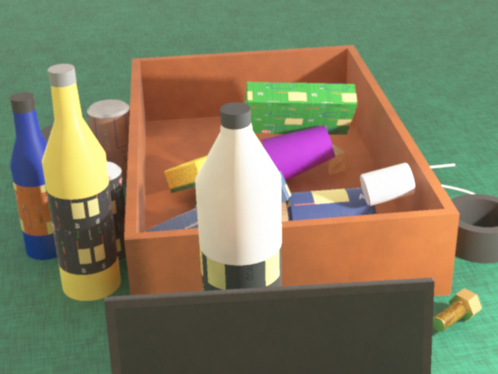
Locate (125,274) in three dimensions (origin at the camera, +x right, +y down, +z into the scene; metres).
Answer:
(-0.165, 0.117, 1.132)

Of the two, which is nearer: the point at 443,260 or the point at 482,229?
the point at 443,260

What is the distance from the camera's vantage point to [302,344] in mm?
787

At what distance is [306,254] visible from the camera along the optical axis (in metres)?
1.020

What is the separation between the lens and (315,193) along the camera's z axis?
3.736 feet

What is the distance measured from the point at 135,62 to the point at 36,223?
449 millimetres

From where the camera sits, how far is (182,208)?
4.180ft

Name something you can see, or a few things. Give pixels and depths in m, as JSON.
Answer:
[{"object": "cup", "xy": [299, 150], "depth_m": 1.285}, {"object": "can", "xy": [111, 130], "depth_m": 1.301}]

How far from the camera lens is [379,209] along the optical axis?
4.116 feet

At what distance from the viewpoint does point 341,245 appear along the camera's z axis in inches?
40.12

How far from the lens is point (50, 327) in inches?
40.83

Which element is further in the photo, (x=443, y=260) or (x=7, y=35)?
(x=7, y=35)

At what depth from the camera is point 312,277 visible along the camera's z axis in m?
1.038

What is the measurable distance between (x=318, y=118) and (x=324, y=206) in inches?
9.04

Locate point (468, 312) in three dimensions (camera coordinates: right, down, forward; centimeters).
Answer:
(26.4, 15.1, 101.7)

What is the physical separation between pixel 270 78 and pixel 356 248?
1.927 feet

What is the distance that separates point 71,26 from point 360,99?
89.8cm

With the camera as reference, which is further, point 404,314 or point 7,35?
point 7,35
